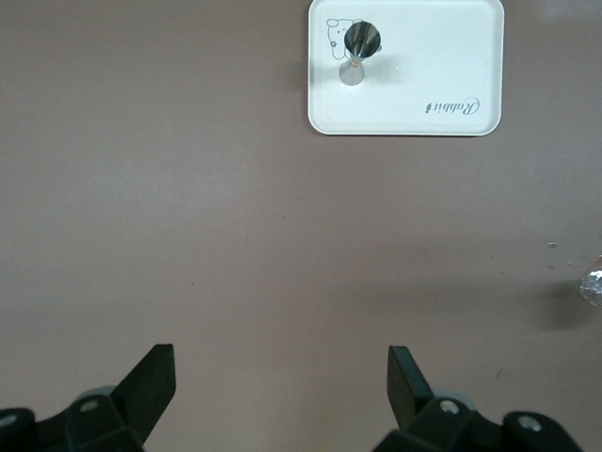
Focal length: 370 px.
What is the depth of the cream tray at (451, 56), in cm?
59.7
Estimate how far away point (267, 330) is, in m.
0.61
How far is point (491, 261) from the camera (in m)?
0.60
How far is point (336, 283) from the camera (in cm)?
60.6
